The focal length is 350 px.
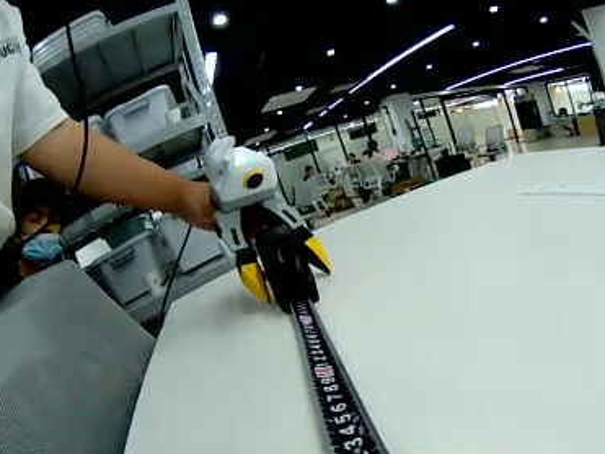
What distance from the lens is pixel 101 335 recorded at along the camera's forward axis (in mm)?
368

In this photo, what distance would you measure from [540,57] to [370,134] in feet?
11.276

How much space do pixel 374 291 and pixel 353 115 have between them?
20.108 ft

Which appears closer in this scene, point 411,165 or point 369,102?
point 411,165

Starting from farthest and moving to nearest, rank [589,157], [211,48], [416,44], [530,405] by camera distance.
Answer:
[416,44], [211,48], [589,157], [530,405]

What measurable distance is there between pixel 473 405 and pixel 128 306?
1.450m

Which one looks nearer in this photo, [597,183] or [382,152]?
[597,183]

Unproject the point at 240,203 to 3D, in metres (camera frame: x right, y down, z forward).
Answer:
(-0.077, -0.031, 0.425)

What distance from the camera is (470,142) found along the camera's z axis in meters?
5.085

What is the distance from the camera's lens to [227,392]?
233 millimetres

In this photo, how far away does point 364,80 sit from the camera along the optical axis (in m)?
5.778

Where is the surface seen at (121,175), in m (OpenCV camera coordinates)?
(-0.247, -0.080, 0.423)

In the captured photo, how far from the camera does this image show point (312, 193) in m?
5.527

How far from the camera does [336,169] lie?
19.458 feet

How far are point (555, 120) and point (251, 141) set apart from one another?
5.345 m

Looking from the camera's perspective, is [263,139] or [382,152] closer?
[382,152]

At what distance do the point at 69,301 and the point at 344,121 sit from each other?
6.111 m

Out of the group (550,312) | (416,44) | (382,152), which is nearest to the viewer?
(550,312)

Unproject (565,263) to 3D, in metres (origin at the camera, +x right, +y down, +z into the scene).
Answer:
(0.200, 0.019, 0.210)

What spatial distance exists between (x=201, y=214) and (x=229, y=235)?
6.7 cm

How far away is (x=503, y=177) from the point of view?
670mm

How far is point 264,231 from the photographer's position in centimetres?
37.1

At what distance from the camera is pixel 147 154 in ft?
4.023
